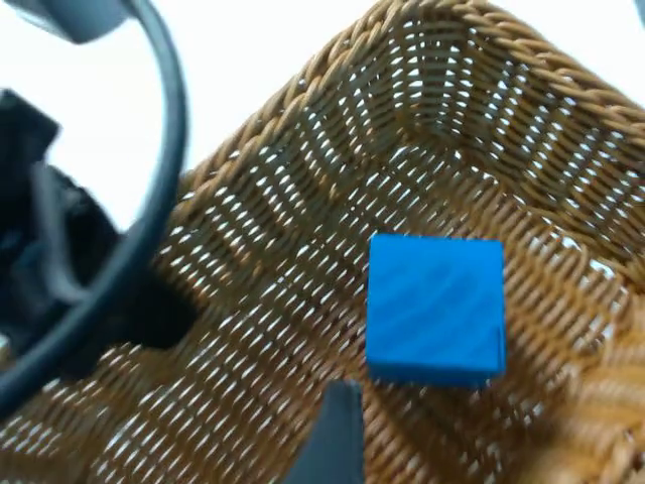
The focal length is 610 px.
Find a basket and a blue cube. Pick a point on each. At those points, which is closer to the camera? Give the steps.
Basket: pixel (437, 120), depth ≈ 37.2 cm
Blue cube: pixel (435, 289), depth ≈ 25.3 cm
Depths: 25.3 < 37.2
Closer to the camera: blue cube
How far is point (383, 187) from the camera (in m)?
0.378
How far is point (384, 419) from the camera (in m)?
0.324
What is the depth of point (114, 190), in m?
0.476
